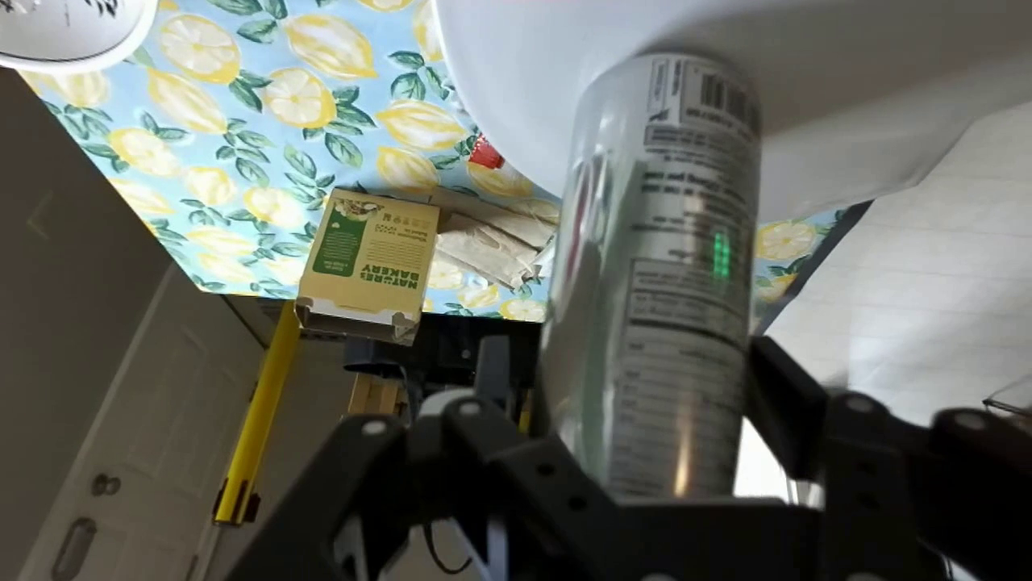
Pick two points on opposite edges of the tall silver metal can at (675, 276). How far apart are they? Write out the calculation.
Actual size ≈ 5.0 cm
Endpoints: (553, 267), (751, 283)
Size in the image = √((751 - 553)² + (283 - 267)²) = 199 px
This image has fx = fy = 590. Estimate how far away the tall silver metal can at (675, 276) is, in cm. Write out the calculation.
Depth = focal length · actual size / size in the image = 590 · 5.0 / 199 = 14.8 cm
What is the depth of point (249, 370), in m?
2.84
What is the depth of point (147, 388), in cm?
206.2
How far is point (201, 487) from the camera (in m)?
2.57
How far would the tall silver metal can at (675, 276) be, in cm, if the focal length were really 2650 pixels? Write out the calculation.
Depth = focal length · actual size / size in the image = 2650 · 5.0 / 199 = 66.6 cm
